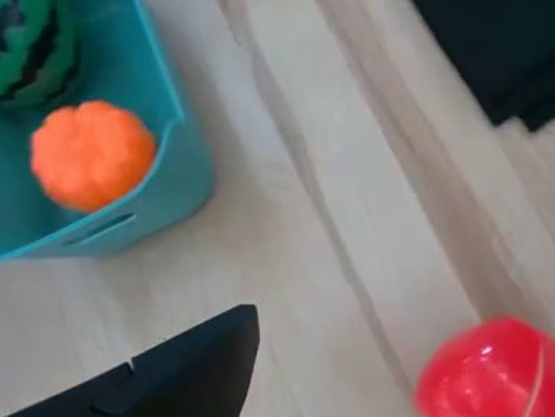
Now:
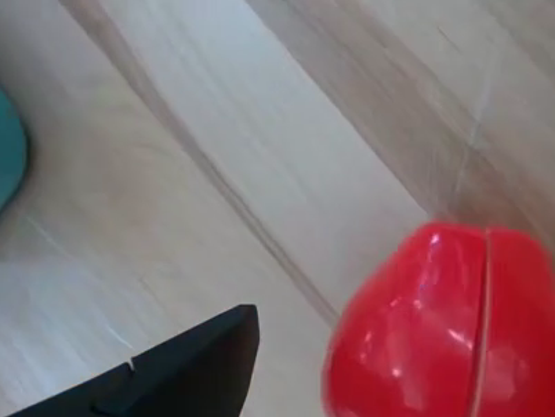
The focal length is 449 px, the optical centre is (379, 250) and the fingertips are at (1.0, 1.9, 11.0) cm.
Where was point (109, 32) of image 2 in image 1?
[299, 143]
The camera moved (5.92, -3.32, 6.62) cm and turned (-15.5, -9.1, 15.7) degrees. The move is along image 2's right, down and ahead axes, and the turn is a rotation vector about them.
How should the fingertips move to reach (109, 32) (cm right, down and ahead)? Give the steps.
In image 1: (299, 143)
Lens distortion: small
With the camera's turn undone = (299, 143) rotated by (15.5, 9.1, -15.7) degrees = (321, 27)
Shift in x = 321 - 109 = 212 px
Pixels from centre = 321 - 379 = -58 px
Depth = (focal length · move right - pixels from centre · move ahead) / shift = (449 · 5.92 - (-58) · 6.62) / 212 = (2658.08 - (-383.96)) / 212 = 3042.04 / 212 = 14.3 cm
Right of the camera = (x - centre x) · depth / focal length = (109 - 379) · 14.3 / 449 = -8.6 cm
Down from the camera = (y - centre y) · depth / focal length = (32 - 250) · 14.3 / 449 = -6.9 cm
From the fingertips = (right, down, depth) - fingertips = (-8.6, -6.9, 14.3) - (1.0, 1.9, 11.0) = (-9.6, -8.8, 3.3) cm
Between the fingers? no
